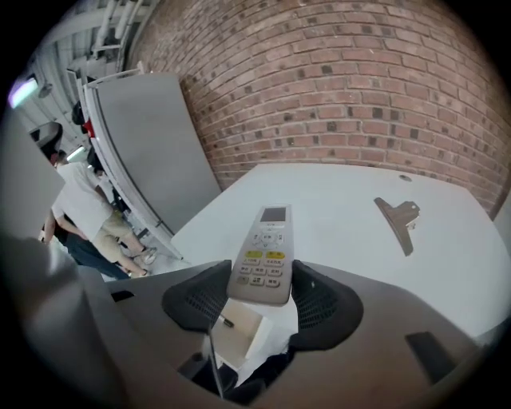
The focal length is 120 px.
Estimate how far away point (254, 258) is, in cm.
10.0
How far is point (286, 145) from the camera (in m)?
0.561
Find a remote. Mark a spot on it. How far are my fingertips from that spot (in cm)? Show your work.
Where the fingertips would meet: at (253, 260), depth ~ 10.7 cm
Remote: at (261, 273), depth ~ 9.1 cm
Ahead = object depth - fingertip depth = 9.1 - 10.7 = -1.6 cm
Right of the fingertips ~ 0.7 cm
Down from the fingertips ~ 0.4 cm
Straight-line distance = sqrt(ahead**2 + right**2 + down**2) = sqrt((-1.6)**2 + 0.7**2 + 0.4**2) = 1.8 cm
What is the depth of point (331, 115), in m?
0.382
